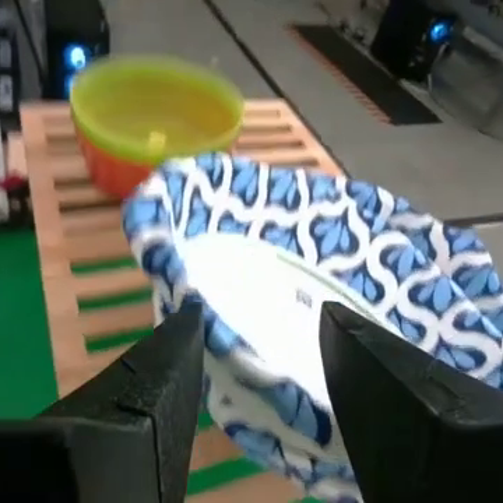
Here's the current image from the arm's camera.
The up/down offset of the bowl near (155, 106) from the tool axis, in the tool frame, is 3.7 cm up.
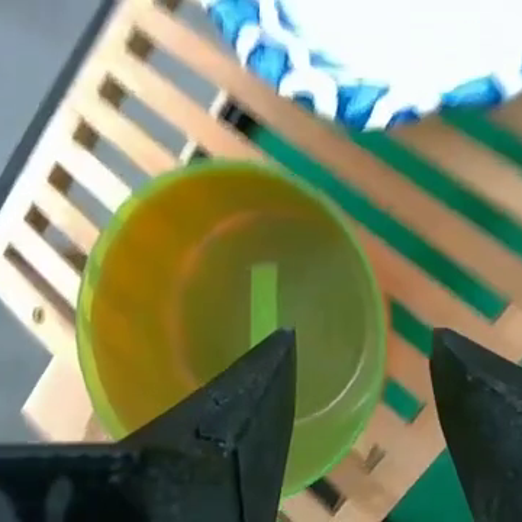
The up/down offset of the white blue-patterned paper bowl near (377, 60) from the tool axis, in the tool frame, is 6.9 cm up.
